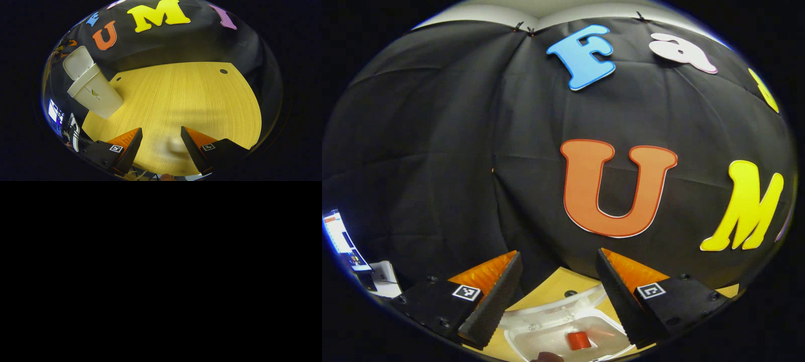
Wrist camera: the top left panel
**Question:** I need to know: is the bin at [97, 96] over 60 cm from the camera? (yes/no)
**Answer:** No.

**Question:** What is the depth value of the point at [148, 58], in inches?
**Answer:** From where the picture was taken, the point at [148, 58] is about 21.8 in away.

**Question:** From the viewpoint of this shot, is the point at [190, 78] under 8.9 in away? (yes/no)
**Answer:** No.

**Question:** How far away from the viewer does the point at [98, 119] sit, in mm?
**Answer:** From where the picture was taken, the point at [98, 119] is about 378 mm away.

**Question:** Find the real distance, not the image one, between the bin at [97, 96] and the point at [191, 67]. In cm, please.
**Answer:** A straight line from the bin at [97, 96] to the point at [191, 67] would be 57.7 cm long.

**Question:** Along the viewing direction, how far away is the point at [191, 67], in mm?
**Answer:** The point at [191, 67] has a depth from the camera of 492 mm.

